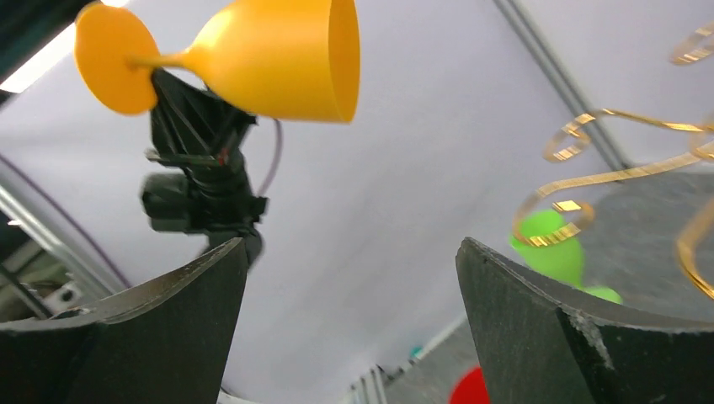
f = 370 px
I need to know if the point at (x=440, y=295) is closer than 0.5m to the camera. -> no
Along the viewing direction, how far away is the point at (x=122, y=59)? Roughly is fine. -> 25cm
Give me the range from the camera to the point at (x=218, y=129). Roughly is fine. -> 35cm
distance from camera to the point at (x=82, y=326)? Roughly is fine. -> 6cm
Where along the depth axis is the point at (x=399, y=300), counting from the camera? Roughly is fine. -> 83cm
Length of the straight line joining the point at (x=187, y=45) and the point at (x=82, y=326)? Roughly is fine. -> 78cm
